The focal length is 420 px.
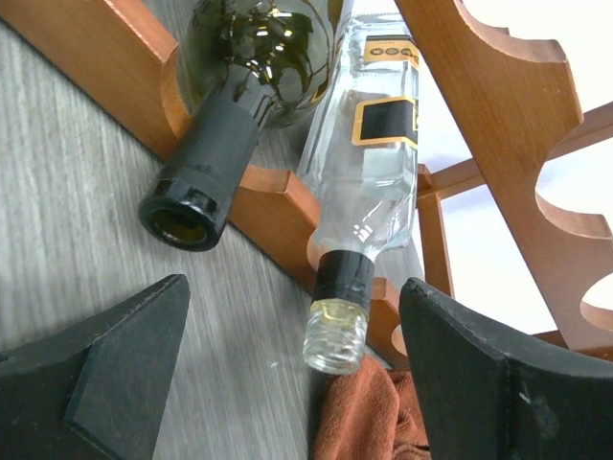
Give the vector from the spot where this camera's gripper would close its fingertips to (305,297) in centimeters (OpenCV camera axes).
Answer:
(0.5, 2.0, 9.7)

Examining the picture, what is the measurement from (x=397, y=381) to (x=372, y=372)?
2.13 inches

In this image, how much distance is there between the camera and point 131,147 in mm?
173

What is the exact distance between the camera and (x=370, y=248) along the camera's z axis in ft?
0.694

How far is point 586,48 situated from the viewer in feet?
1.396

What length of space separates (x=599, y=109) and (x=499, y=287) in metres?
0.190

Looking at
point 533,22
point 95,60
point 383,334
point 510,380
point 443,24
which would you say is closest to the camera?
point 510,380

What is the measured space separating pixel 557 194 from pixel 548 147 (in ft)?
1.089

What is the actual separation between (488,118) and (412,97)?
4.63 inches

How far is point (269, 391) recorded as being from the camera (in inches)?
7.67

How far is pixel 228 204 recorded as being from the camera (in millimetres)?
149

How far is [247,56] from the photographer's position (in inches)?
6.89

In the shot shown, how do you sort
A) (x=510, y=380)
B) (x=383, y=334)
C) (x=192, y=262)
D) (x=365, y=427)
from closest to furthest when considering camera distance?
(x=510, y=380)
(x=192, y=262)
(x=365, y=427)
(x=383, y=334)

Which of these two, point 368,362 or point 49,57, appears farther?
point 368,362

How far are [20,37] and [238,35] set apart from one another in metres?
0.080

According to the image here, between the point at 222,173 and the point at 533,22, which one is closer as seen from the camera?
the point at 222,173

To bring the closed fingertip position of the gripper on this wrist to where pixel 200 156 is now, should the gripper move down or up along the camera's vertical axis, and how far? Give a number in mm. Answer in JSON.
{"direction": "up", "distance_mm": 46}

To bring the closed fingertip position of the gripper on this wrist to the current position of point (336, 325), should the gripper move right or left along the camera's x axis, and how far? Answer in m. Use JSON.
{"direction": "right", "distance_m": 0.020}

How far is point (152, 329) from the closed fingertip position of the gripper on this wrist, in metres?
0.051

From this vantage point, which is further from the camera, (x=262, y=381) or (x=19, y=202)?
(x=262, y=381)

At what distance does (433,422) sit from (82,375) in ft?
0.289

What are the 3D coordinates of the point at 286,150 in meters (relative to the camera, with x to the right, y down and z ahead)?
(-0.014, -0.054, 0.285)

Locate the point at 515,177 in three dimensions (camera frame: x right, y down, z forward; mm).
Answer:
(77, -19, 154)

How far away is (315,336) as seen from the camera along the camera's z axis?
187 mm

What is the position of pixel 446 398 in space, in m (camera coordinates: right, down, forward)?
(0.035, 0.041, 0.102)

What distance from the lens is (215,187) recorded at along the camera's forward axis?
14.3 centimetres

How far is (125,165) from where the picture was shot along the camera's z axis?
6.58 inches
